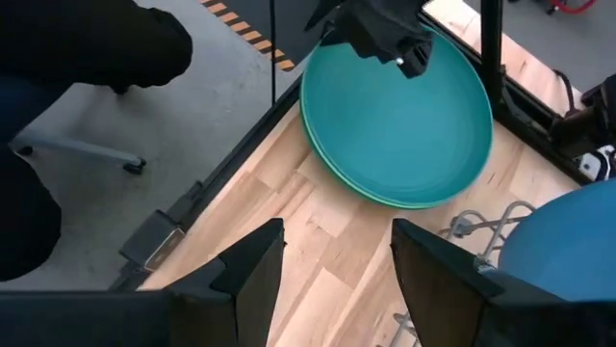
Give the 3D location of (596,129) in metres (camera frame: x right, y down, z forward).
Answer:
(0.386, -0.061, 0.417)

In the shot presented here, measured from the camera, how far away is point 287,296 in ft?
1.067

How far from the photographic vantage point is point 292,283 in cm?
33.0

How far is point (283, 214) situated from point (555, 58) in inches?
87.59

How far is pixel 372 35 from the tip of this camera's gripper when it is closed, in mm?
183

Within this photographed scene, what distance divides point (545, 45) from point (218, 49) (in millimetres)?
1887

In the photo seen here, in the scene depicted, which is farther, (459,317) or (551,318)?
(459,317)

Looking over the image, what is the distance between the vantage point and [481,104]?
404 mm

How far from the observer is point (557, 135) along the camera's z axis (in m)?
0.463

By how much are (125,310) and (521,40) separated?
231.0cm

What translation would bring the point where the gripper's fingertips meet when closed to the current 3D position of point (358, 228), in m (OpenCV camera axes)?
(0.047, 0.045, 0.260)

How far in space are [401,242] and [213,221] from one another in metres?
0.269

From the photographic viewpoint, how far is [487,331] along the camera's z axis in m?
0.058

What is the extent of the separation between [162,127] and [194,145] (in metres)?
0.130

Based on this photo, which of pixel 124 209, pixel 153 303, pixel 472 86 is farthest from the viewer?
pixel 124 209

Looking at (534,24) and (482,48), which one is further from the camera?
(534,24)

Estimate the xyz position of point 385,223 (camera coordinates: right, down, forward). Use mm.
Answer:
(93, 58, 380)

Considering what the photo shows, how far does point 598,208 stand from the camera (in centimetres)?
25.3

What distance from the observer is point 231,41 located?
1284 mm

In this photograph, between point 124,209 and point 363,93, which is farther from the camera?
point 124,209

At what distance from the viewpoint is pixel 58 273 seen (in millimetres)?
902

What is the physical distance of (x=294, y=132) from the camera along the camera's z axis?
387 mm

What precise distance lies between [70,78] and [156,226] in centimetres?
39.7

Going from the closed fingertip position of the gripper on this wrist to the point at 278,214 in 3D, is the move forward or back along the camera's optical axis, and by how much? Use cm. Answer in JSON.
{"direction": "forward", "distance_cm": 24.1}

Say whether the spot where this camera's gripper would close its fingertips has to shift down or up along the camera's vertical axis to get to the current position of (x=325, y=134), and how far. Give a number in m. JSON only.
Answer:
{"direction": "up", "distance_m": 0.066}

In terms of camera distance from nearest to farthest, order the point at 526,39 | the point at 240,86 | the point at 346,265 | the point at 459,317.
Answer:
the point at 459,317 < the point at 346,265 < the point at 240,86 < the point at 526,39

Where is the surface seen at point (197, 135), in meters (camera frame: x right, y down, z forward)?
(-0.402, -0.143, 1.127)
